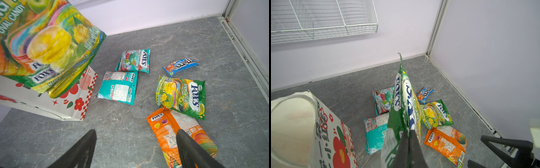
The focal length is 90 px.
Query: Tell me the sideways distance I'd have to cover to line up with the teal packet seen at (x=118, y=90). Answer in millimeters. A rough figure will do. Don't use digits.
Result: Sixty-seven millimetres to the left.
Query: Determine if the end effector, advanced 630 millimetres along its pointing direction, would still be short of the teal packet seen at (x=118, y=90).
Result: No.
